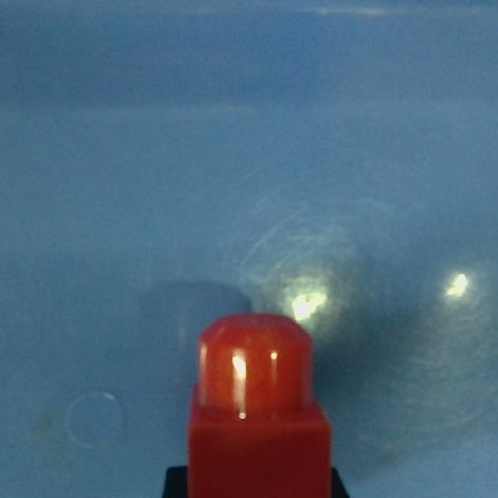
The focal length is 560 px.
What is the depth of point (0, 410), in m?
0.161
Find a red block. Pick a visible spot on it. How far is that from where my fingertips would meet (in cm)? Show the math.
Where the fingertips would meet: at (257, 497), depth: about 16.0 cm
Red block: at (257, 423), depth: about 13.0 cm
Ahead = object depth - fingertip depth = 13.0 - 16.0 = -3.0 cm
Right of the fingertips: about -0.2 cm
Down from the fingertips: about -2.8 cm
Straight-line distance = sqrt(ahead^2 + right^2 + down^2) = sqrt((-3.0)^2 + (-0.2)^2 + (-2.8)^2) = 4.1 cm
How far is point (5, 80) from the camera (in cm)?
14.7
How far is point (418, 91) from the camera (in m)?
0.163
